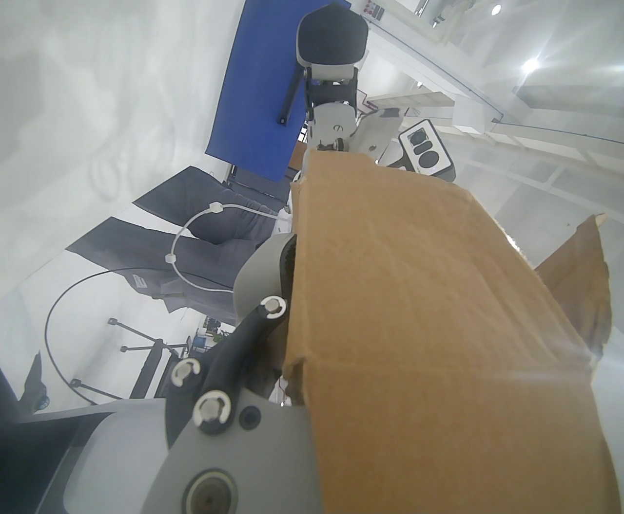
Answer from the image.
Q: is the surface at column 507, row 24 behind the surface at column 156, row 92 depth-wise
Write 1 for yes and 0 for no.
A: 1
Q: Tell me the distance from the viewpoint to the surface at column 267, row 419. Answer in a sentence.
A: From where the picture was taken, the surface at column 267, row 419 is about 0.059 m away.
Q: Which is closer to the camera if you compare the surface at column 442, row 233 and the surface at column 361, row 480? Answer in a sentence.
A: When the surface at column 442, row 233 and the surface at column 361, row 480 are compared by distance to the camera, the closer is the surface at column 361, row 480.
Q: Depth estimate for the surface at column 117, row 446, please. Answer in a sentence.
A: Looking through the camera, the surface at column 117, row 446 is about 0.301 m away.
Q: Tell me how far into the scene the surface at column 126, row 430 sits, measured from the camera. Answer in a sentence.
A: The distance from the camera to the surface at column 126, row 430 is 0.323 m.
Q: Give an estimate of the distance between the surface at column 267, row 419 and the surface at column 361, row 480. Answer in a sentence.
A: The segment joining the surface at column 267, row 419 and the surface at column 361, row 480 has a length of 0.025 m.
